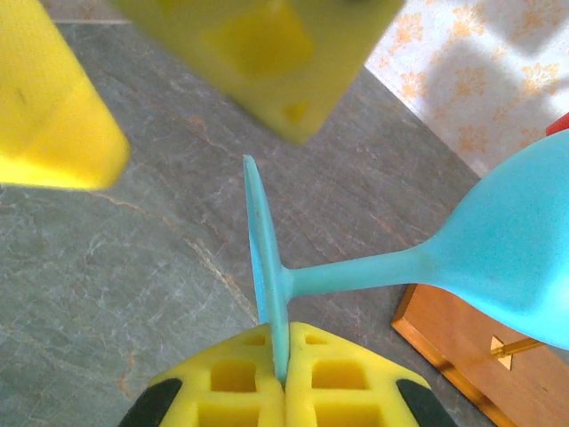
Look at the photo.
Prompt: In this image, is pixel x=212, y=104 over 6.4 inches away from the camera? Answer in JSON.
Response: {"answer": true}

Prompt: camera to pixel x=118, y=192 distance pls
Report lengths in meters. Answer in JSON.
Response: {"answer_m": 0.280}

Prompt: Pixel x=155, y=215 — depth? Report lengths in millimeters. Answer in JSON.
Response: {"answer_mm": 283}

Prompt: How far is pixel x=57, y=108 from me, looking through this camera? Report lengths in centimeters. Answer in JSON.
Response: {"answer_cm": 7.4}

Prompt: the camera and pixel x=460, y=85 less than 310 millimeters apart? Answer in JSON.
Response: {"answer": false}

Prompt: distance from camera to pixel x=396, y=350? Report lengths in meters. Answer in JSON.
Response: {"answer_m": 0.311}

